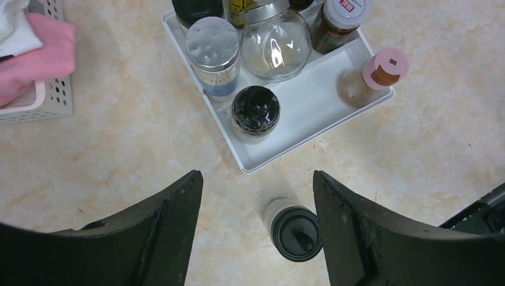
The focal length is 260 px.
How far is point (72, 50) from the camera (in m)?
0.326
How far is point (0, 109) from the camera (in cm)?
32.1
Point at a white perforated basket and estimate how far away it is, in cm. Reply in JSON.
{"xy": [44, 103], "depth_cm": 32.8}
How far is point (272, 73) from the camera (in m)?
0.365
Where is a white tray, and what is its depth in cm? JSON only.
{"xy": [314, 111], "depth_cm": 42.9}
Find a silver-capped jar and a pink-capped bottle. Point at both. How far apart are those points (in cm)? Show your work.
Silver-capped jar: pixel (212, 47), depth ≈ 26.9 cm
Pink-capped bottle: pixel (368, 78), depth ≈ 34.9 cm
Difference in the image plane ≈ 19.9 cm
Depth difference = 34.9 - 26.9 = 8.0 cm
Straight-line distance = √(difference in the image plane² + depth difference²) = √(19.9² + 8.0²) = 21.4 cm
